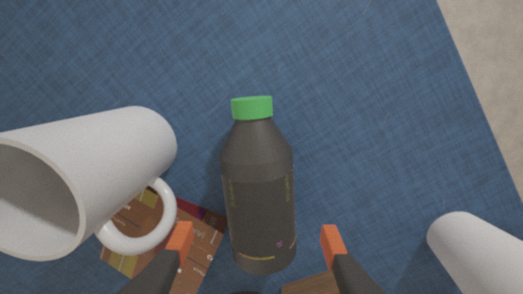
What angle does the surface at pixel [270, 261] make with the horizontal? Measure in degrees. 14°
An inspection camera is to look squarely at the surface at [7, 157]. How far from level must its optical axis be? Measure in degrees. 0°
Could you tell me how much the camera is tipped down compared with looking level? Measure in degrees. 72°
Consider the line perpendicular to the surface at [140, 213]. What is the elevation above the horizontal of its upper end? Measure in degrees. 78°
